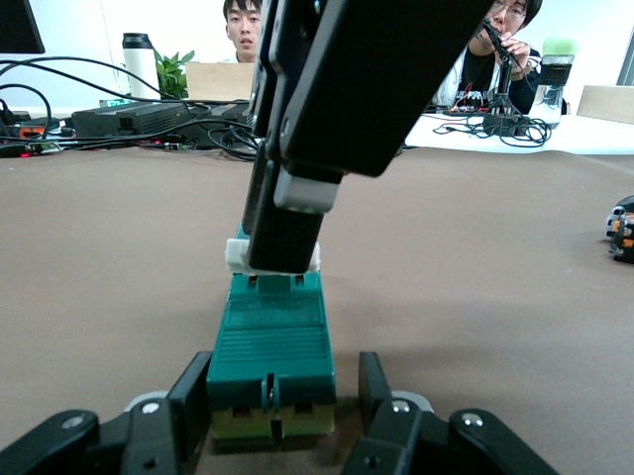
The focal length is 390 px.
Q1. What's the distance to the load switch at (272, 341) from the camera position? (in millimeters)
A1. About 144 mm.

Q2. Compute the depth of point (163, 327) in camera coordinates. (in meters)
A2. Looks like 0.199 m.

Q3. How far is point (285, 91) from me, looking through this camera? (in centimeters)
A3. Estimated at 12.1 cm.

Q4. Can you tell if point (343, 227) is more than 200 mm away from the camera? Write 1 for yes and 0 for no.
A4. 1

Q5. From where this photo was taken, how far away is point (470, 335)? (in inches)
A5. The camera is 7.6 in from point (470, 335).

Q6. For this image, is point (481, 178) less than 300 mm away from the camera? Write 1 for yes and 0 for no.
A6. 0

